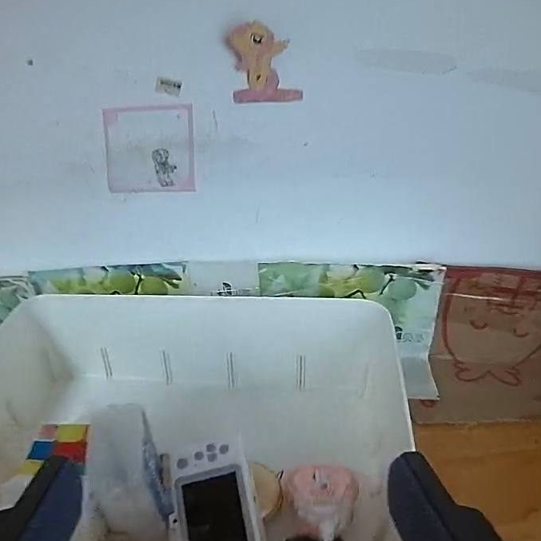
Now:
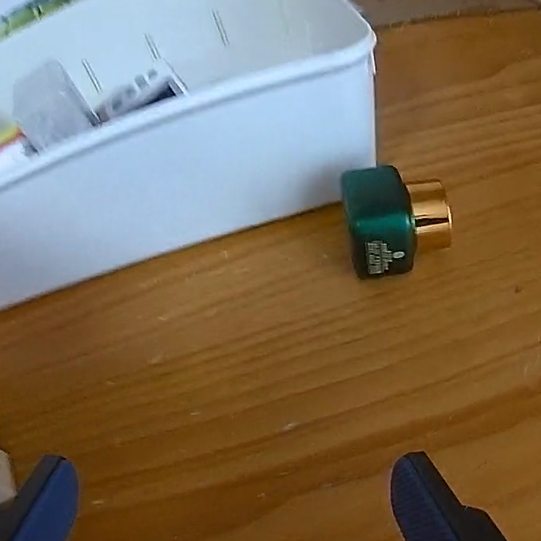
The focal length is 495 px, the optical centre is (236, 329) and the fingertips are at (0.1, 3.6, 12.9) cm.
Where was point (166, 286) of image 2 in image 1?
out of view
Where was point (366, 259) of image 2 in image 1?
out of view
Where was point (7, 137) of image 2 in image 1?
[72, 438]
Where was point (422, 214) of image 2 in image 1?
out of view
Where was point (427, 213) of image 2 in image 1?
out of view
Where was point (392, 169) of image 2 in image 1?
out of view
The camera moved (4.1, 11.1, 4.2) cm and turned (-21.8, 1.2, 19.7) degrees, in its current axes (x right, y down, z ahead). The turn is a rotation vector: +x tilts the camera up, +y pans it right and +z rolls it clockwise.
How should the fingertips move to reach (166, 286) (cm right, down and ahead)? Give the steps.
Match in image 1: out of view, so can't triangulate
Depth ~ 23.9 cm
Right of the camera = (x - centre x) * depth / focal length = (166 - 236) * 23.9 / 495 = -3.4 cm
Down from the camera = (y - centre y) * depth / focal length = (286 - 329) * 23.9 / 495 = -2.1 cm
From the fingertips = (right, down, depth) - fingertips = (-3.4, -2.1, 23.9) - (0.1, 3.6, 12.9) = (-3.5, -5.7, 11.0) cm
Between the fingers? no
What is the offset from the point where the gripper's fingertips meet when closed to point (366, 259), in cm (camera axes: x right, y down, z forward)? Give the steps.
Match in image 1: out of view, so can't triangulate
Depth ~ 19.1 cm
Right of the camera ~ 5.2 cm
Down from the camera ~ -2.8 cm
From the fingertips = (right, down, depth) - fingertips = (5.2, -2.8, 19.1) - (0.1, 3.6, 12.9) = (5.1, -6.4, 6.2) cm
Between the fingers? no
